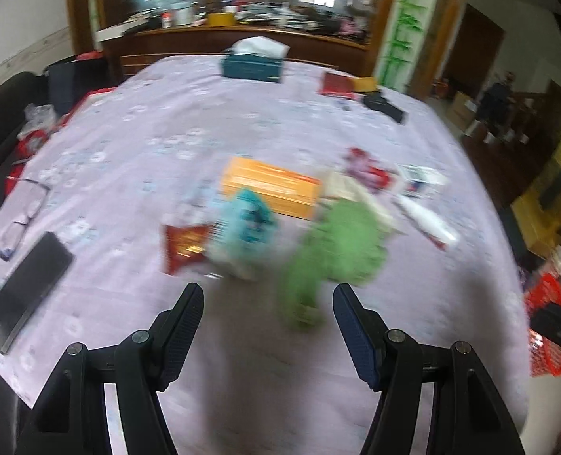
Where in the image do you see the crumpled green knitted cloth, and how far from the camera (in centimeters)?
(334, 246), 19.5 centimeters

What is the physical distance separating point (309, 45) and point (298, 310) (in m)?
0.870

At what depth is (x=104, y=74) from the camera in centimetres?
77.8

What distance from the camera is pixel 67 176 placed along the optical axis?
10.20 inches

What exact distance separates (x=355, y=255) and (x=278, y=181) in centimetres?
12.1

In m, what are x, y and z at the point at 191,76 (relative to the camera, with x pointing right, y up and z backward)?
(-0.214, 0.370, -0.482)

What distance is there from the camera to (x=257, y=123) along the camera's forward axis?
1.230ft

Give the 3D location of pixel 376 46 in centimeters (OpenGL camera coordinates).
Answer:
(36.2, 65.6, -65.6)

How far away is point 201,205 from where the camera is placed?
0.262 meters

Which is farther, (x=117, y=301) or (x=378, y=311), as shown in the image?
(x=378, y=311)

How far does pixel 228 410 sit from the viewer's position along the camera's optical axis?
0.147 m

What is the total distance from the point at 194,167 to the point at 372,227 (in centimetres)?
22.8

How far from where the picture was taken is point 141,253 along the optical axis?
0.713 feet

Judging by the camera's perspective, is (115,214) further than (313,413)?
Yes

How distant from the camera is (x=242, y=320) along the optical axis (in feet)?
0.645

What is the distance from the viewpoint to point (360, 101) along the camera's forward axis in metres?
0.486

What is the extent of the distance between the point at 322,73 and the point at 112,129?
530 millimetres

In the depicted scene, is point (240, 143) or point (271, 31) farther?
point (271, 31)
